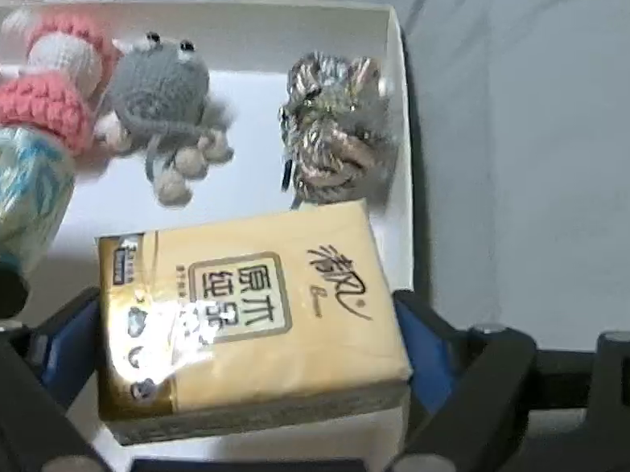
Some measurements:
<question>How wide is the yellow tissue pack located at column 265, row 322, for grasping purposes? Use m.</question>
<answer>0.059 m.</answer>
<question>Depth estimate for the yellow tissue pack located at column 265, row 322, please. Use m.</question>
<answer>0.117 m.</answer>
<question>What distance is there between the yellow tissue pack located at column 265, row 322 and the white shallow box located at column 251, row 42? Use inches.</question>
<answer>10.2 in.</answer>
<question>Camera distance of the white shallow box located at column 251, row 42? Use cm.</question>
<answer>35.7 cm.</answer>
